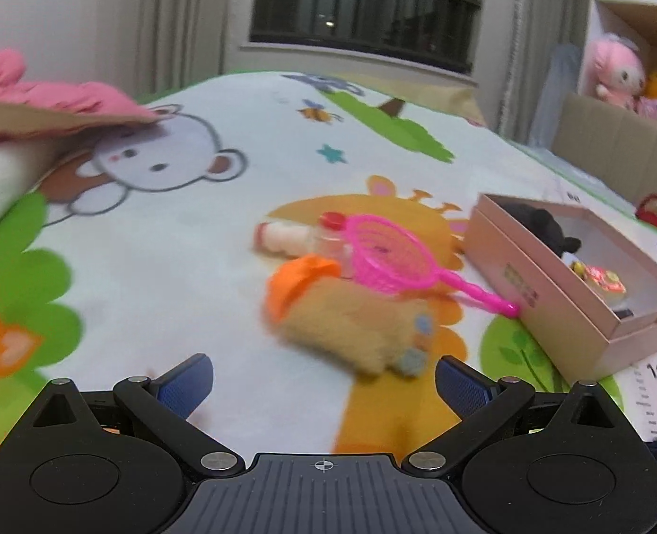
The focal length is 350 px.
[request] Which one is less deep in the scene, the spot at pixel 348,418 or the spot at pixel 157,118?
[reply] It looks like the spot at pixel 348,418 is nearer.
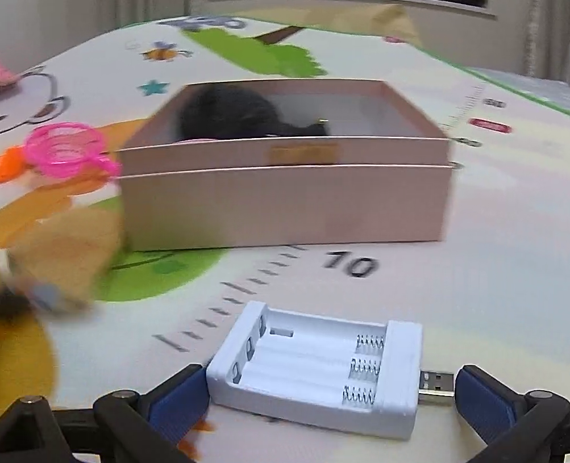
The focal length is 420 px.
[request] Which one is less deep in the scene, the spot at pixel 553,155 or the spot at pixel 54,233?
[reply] It looks like the spot at pixel 54,233 is nearer.
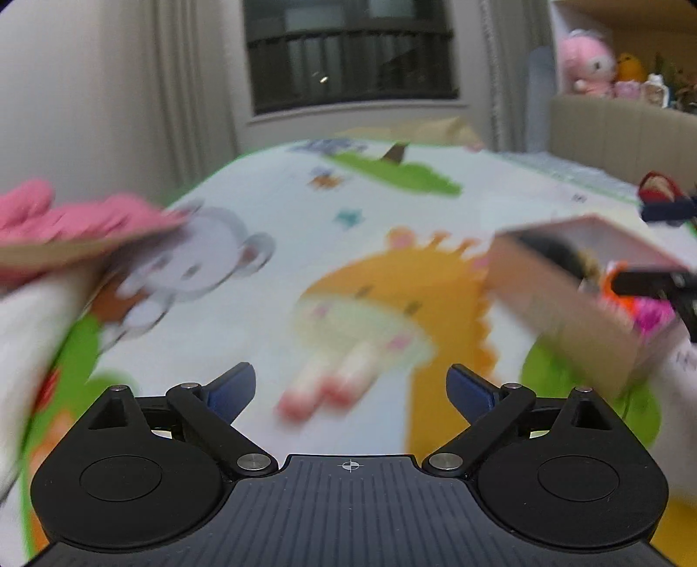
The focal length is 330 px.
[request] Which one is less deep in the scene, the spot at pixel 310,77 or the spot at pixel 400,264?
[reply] It looks like the spot at pixel 400,264 is nearer.
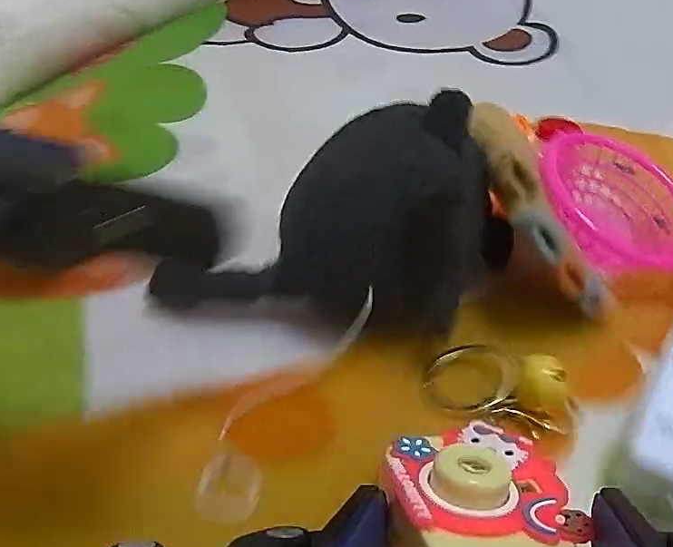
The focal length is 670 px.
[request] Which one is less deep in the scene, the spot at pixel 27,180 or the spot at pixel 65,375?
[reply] It looks like the spot at pixel 27,180 is nearer.
